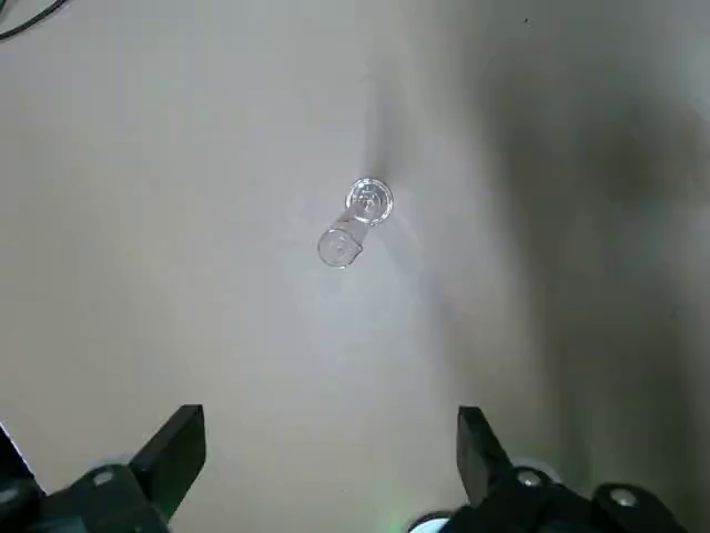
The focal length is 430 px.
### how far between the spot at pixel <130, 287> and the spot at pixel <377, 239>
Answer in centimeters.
36.8 centimeters

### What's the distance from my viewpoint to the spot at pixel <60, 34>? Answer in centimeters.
52.9 centimeters

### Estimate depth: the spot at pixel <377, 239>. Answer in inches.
22.1 inches

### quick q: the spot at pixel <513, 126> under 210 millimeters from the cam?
No

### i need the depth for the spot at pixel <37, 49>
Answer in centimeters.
53.7 centimeters

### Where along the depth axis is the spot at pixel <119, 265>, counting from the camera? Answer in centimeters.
61.6 centimeters

